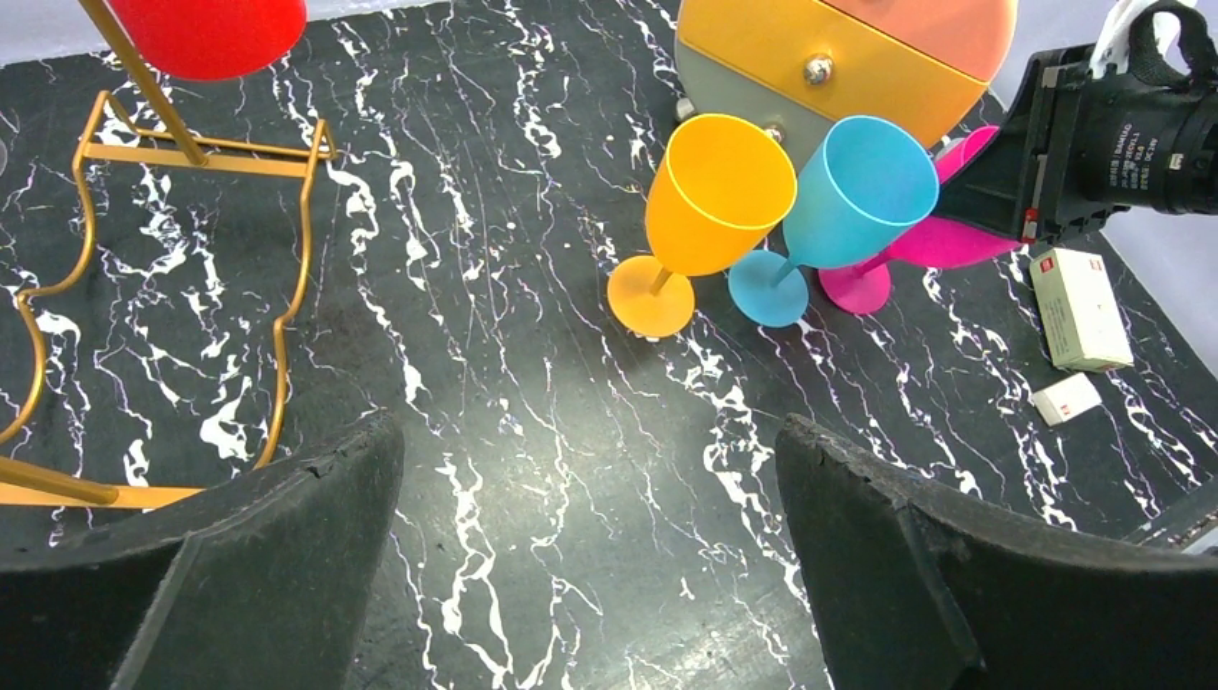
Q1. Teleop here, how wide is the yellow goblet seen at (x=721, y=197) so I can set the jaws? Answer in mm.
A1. 69 millimeters

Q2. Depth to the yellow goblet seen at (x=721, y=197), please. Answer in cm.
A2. 43.0 centimeters

